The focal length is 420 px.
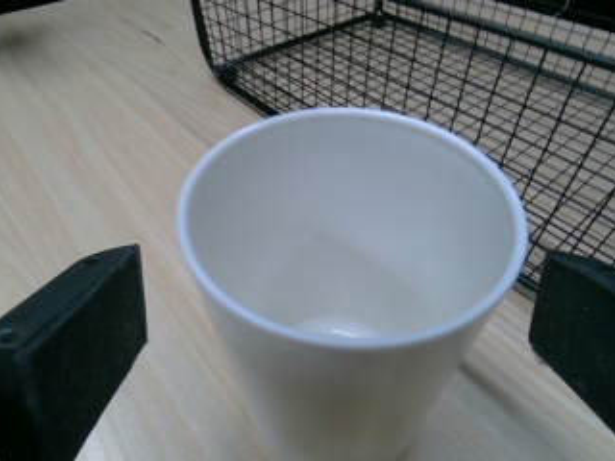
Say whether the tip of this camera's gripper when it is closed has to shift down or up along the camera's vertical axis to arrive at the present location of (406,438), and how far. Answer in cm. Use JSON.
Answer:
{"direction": "down", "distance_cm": 5.5}

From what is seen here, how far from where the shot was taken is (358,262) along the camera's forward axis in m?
0.146

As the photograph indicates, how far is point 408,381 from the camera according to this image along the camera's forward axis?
0.078 meters

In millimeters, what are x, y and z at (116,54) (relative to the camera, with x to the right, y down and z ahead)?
(-179, -164, 383)

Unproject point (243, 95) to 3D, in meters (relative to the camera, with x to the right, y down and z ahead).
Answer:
(-0.049, -0.102, 0.313)

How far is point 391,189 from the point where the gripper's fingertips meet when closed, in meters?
0.029

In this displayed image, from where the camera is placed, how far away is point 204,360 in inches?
6.85

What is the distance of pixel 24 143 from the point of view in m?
0.285

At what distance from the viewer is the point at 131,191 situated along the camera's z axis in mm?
248

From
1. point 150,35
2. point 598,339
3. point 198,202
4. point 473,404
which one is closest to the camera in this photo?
point 598,339

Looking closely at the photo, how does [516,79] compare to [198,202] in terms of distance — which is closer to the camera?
[198,202]

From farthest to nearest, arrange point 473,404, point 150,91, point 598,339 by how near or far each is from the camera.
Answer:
point 150,91 → point 473,404 → point 598,339

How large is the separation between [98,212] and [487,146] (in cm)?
24.6

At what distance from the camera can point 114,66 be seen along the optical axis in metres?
0.366

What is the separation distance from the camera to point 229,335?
0.264 feet

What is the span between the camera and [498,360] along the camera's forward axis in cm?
17.6

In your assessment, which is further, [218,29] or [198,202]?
[218,29]

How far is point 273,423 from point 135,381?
3.39 inches

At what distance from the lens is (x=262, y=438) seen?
15.3 centimetres

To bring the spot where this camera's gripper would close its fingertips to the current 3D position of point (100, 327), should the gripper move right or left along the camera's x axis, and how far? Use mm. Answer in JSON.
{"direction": "left", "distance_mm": 41}

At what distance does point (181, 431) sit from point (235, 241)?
0.086 meters

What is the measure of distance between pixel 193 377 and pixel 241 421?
27 millimetres

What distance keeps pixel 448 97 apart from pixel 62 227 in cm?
27.9

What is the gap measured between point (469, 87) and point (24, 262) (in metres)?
0.326

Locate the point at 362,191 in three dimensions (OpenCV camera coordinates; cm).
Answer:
(1.7, -1.2, 12.8)

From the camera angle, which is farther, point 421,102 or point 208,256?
point 421,102

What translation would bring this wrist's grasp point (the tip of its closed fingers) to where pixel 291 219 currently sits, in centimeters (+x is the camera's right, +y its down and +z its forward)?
(-1.1, -1.0, 1.8)
